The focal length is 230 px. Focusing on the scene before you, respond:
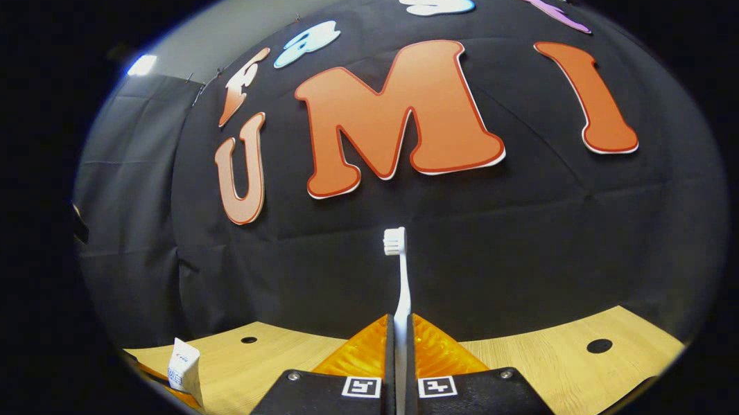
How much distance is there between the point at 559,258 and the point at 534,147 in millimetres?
213

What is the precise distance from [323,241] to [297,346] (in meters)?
0.34

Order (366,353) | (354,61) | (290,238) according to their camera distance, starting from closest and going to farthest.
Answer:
(366,353), (354,61), (290,238)

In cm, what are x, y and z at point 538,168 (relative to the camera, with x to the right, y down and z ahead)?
(25.5, -7.4, 26.5)

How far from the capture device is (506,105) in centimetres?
27.2

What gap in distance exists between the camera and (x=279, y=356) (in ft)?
1.29

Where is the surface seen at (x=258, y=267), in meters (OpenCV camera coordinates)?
(-0.314, 0.179, 0.543)

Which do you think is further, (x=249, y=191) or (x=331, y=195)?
(x=249, y=191)

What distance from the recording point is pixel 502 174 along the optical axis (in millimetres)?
291

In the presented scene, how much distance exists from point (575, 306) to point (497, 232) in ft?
0.84

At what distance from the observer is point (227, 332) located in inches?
20.11

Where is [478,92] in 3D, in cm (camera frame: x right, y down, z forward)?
(17.0, -22.0, 28.8)

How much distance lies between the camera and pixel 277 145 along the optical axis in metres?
0.46

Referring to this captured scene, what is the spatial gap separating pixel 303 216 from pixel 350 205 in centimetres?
11.7

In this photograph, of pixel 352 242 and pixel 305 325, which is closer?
pixel 352 242

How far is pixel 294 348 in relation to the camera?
0.44 meters

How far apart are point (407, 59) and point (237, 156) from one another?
1.657 ft

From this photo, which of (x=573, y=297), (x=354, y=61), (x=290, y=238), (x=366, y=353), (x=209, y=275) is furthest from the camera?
(x=209, y=275)

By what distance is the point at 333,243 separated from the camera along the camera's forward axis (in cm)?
42.5

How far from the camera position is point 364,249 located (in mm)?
399

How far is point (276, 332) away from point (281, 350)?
0.12 metres

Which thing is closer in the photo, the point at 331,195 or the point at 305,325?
the point at 331,195

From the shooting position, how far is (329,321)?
46.7 centimetres
